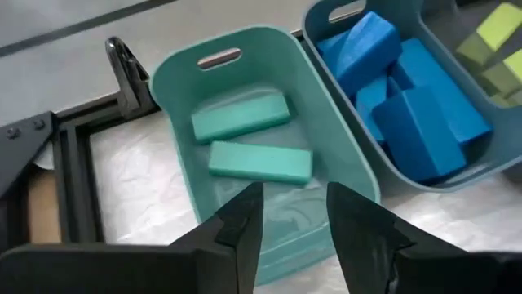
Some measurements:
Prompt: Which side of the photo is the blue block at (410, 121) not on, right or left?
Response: left

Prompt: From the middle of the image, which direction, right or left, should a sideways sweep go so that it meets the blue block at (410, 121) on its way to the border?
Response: right

